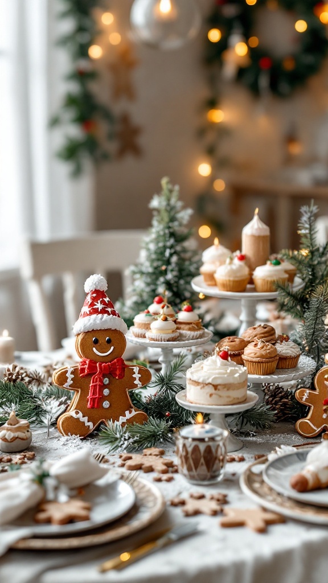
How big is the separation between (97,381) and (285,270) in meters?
0.54

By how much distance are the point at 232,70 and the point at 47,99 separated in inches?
67.5

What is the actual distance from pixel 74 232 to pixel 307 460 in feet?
8.66

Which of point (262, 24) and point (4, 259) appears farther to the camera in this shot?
point (262, 24)

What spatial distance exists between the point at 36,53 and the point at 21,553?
111 inches

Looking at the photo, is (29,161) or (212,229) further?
(212,229)

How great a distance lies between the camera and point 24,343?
3373 millimetres

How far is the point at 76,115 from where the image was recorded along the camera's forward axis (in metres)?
3.44

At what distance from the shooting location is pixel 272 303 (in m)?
2.28

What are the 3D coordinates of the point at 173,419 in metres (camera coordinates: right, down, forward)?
(0.02, 0.24, 1.32)

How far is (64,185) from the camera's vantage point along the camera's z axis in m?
3.44

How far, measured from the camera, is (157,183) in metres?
4.29

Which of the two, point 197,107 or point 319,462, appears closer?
point 319,462

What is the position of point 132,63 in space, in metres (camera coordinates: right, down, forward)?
(-0.18, -1.31, 3.97)

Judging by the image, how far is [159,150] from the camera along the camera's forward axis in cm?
432

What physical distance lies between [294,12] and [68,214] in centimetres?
216

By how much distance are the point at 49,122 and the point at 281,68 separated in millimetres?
1882

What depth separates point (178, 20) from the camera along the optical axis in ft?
8.22

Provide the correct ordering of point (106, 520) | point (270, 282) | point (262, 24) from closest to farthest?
point (106, 520) → point (270, 282) → point (262, 24)

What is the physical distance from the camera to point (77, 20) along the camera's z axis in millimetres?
3391

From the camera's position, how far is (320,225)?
9.96ft

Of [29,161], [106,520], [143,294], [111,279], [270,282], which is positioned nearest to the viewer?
[106,520]

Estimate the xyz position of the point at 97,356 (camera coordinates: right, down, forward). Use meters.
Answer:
(-0.12, 0.12, 1.29)
